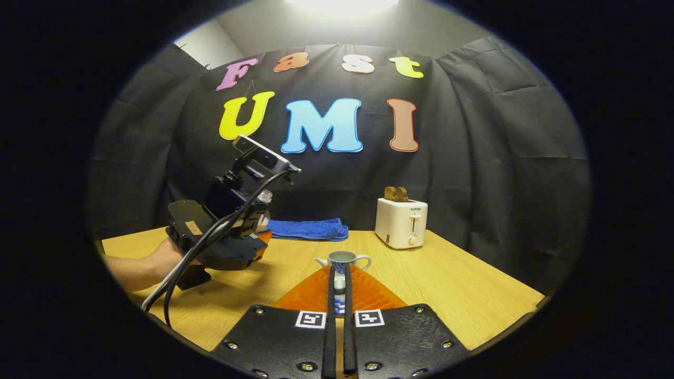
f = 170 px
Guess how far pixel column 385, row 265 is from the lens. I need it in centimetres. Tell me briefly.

In this image, the depth of pixel column 385, row 265 is roughly 39.0 centimetres.

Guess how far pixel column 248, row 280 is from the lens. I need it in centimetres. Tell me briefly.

In this image, the depth of pixel column 248, row 280 is roughly 27.8 centimetres.

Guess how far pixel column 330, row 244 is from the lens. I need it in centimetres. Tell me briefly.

In this image, the depth of pixel column 330, row 244 is roughly 55.2 centimetres.

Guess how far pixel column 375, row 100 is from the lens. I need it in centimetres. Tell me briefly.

In this image, the depth of pixel column 375, row 100 is roughly 68.6 centimetres.

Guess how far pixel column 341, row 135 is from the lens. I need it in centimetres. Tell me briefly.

In this image, the depth of pixel column 341, row 135 is roughly 69.1 centimetres.

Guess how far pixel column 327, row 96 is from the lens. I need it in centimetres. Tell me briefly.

In this image, the depth of pixel column 327, row 96 is roughly 68.6 centimetres.

